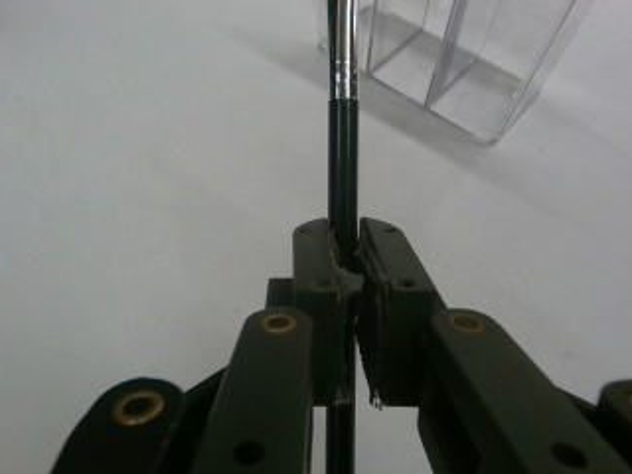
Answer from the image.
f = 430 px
Along the viewing direction, how far away is pixel <421, 182>?
around 22.4 centimeters
Give me the range from the camera to pixel <184, 121>.
around 24.5 centimeters
When you look at this picture and think about how far things are from the camera, which would you say is nearer, pixel <581, 204> or pixel <182, 380>?
pixel <182, 380>
What's the camera's distance to pixel <220, 76>?
around 26.2 centimeters
From where the camera stands, is pixel <259, 380> or pixel <190, 155> closer?
pixel <259, 380>
